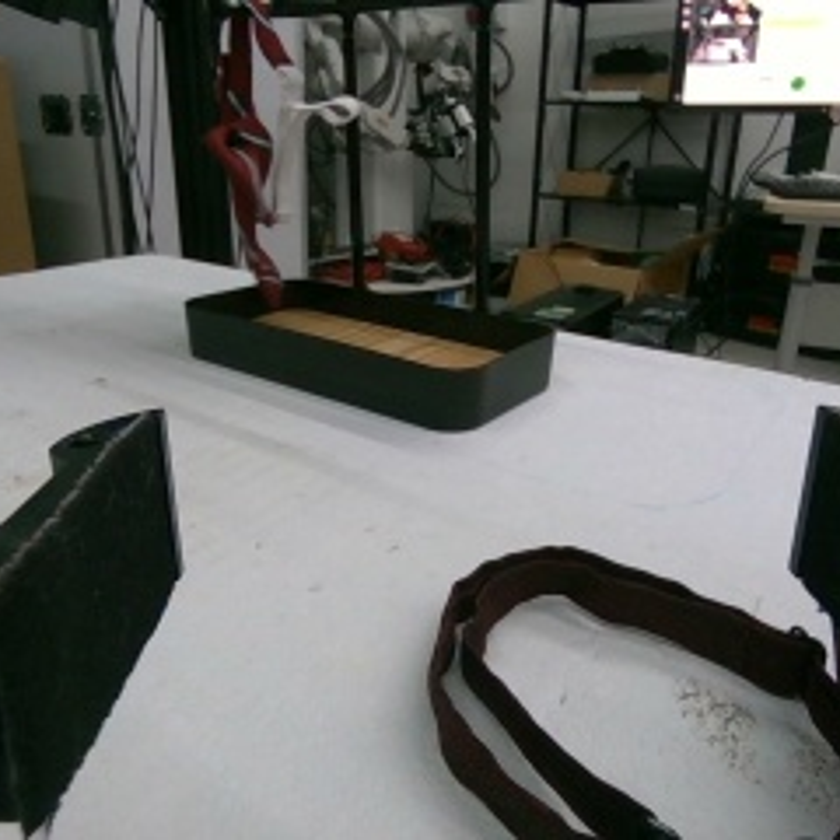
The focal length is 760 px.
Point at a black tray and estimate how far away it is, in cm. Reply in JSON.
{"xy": [439, 397], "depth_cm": 33.7}
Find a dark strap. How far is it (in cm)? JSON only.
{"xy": [621, 593], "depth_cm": 20.9}
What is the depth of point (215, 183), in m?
1.512
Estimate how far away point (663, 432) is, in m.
0.345
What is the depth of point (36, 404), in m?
0.366
